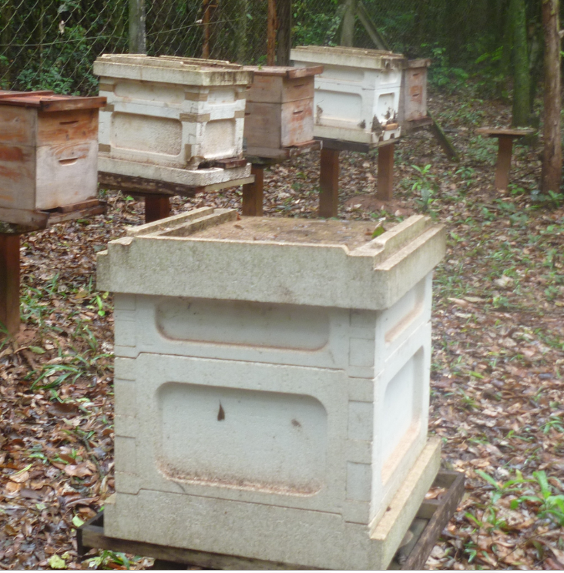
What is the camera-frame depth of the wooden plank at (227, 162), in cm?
510.5
